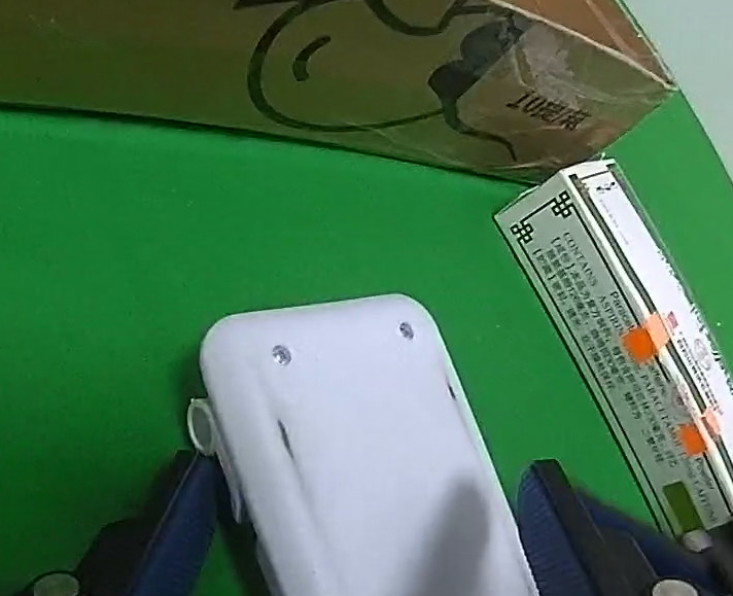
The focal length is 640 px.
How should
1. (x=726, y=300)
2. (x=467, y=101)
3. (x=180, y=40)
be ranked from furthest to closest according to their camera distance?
(x=726, y=300) → (x=467, y=101) → (x=180, y=40)

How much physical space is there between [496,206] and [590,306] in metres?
0.055

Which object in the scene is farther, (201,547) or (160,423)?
(160,423)

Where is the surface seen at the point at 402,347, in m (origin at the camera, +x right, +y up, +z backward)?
(0.008, -0.011, -0.144)

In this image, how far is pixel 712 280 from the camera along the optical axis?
1.330 feet

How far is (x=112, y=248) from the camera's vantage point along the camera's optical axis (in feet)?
0.451

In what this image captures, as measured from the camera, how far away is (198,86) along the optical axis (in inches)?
5.92

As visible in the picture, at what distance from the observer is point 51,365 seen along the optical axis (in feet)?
0.384

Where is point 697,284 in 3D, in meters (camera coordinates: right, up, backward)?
(0.217, 0.009, -0.376)

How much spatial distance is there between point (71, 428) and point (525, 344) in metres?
0.158

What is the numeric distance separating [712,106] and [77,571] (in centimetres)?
76.7

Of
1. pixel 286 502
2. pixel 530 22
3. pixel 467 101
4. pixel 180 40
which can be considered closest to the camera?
pixel 286 502

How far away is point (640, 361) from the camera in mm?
218

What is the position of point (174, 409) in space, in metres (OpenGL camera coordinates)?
(-0.041, -0.024, -0.131)

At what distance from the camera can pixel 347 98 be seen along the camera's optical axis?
175 mm

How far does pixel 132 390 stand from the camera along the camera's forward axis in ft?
0.415

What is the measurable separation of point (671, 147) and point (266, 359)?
19.22 inches

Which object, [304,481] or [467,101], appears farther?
[467,101]

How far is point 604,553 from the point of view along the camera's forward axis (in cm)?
8.9

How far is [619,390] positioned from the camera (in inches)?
8.98

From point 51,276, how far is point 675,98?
2.197ft

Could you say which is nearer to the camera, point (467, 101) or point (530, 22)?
point (530, 22)

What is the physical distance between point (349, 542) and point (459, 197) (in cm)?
15.2
